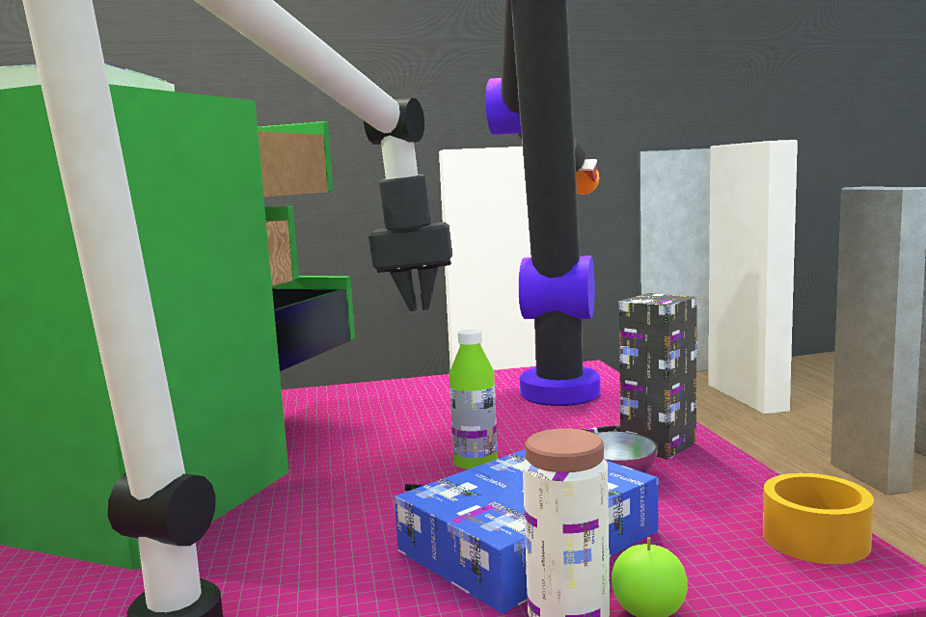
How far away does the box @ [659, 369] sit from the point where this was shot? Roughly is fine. 94 cm
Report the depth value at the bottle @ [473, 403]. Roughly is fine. 94 cm
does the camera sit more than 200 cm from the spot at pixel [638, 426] No
